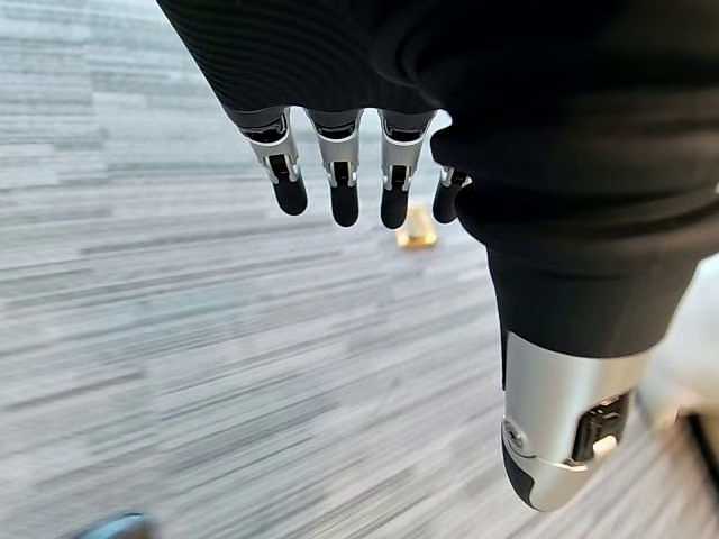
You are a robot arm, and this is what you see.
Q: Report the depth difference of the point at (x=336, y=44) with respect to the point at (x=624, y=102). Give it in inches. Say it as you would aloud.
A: one inch
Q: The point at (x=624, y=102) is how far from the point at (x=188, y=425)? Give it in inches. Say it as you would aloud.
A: twenty-five inches
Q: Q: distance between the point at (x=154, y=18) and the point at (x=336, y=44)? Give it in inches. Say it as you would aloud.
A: thirty-seven inches
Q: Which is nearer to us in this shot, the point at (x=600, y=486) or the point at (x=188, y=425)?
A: the point at (x=188, y=425)
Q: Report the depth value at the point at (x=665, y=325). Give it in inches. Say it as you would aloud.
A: two inches
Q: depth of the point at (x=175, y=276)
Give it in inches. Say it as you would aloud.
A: twenty-four inches
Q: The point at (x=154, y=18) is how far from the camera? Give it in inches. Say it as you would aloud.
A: twenty-eight inches
